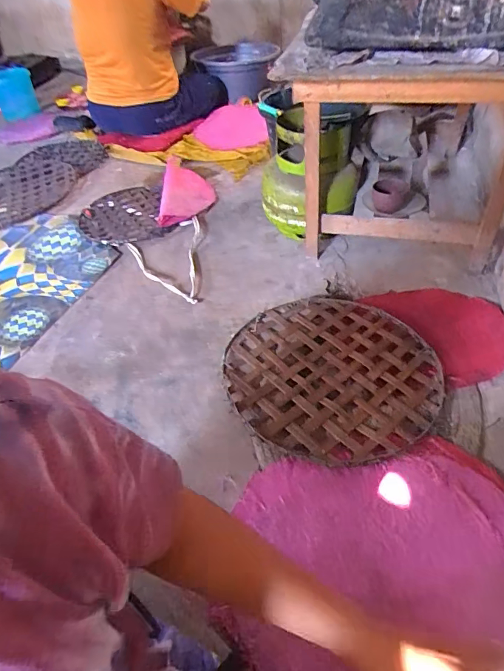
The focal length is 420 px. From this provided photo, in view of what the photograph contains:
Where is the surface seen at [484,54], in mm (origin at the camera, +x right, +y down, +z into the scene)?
(406, -491, 741)

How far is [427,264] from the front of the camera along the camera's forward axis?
1.109m

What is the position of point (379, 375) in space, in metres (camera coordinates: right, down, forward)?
(0.261, 0.082, 0.869)

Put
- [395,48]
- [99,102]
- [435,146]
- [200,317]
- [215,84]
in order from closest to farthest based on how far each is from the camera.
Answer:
1. [395,48]
2. [200,317]
3. [435,146]
4. [99,102]
5. [215,84]

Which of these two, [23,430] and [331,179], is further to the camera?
[331,179]

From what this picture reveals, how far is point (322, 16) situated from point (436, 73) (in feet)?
0.793

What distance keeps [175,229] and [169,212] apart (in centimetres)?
6.3

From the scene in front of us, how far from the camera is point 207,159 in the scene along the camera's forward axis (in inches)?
71.08

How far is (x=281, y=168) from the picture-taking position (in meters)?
1.135

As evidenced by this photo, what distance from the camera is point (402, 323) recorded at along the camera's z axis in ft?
3.180

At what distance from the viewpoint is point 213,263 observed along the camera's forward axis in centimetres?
120.6

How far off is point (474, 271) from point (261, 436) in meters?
0.699

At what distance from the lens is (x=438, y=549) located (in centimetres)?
62.1

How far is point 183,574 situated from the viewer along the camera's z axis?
0.387 metres

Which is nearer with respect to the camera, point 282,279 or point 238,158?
point 282,279

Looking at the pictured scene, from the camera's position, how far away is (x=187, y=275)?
1.172 meters

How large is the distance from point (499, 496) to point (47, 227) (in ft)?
4.797

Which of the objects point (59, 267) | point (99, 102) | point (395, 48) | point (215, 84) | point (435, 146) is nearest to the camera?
point (395, 48)

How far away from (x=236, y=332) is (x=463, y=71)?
665 mm

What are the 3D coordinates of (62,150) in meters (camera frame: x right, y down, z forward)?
(-0.892, -0.875, 1.999)

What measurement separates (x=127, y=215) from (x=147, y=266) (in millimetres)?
346

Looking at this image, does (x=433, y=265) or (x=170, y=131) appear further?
(x=170, y=131)

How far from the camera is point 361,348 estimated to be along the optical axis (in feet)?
3.048
